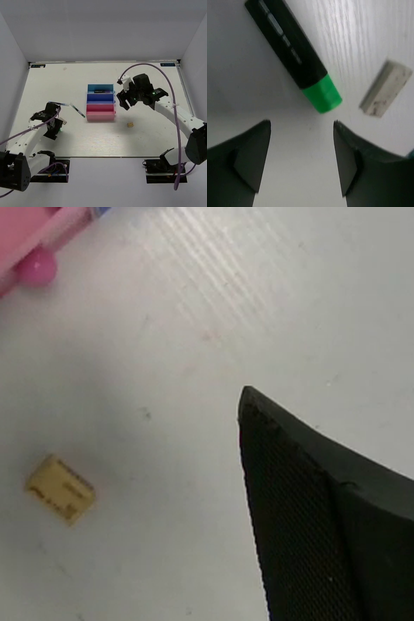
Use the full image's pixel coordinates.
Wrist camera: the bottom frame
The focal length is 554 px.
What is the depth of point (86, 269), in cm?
28.7
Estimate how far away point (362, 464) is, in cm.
9.4
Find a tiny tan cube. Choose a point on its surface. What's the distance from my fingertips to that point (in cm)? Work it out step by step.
Where the fingertips would meet: at (106, 399), depth ≈ 14.9 cm
Tiny tan cube: at (61, 491), depth ≈ 28.6 cm
Forward = object depth - fingertip depth = 28.6 - 14.9 = 13.7 cm
Right of the fingertips ≈ -2.9 cm
Down from the fingertips ≈ 6.3 cm
Straight-line distance = √(forward² + right² + down²) = √(13.7² + (-2.9)² + 6.3²) = 15.4 cm
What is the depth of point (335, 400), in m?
0.297
